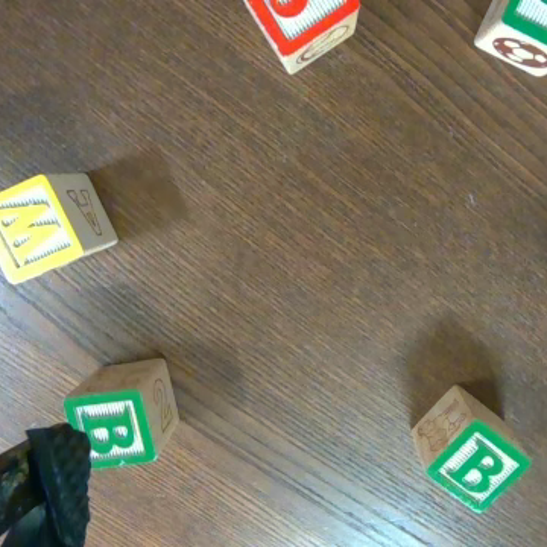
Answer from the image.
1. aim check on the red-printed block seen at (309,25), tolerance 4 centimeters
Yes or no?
No.
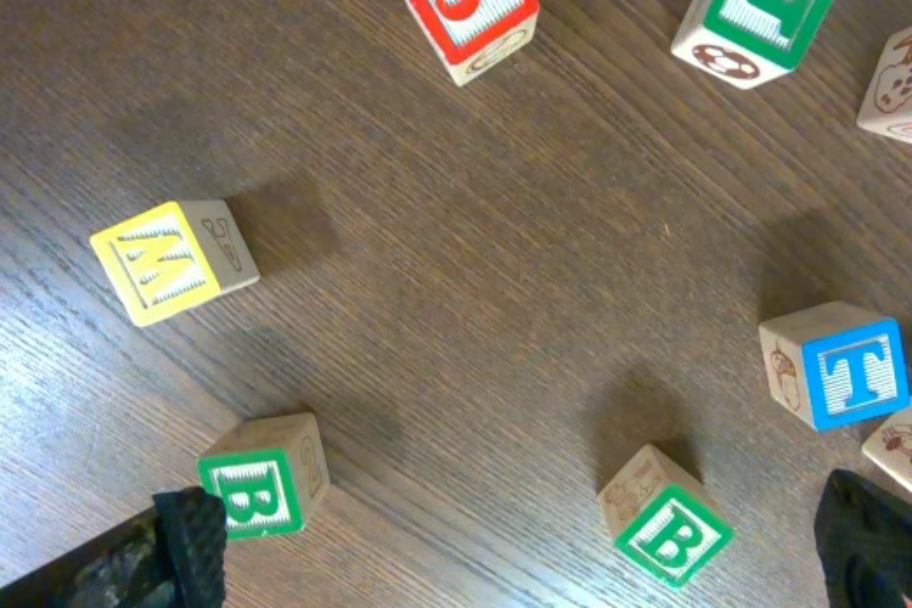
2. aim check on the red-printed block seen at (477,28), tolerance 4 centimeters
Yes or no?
No.
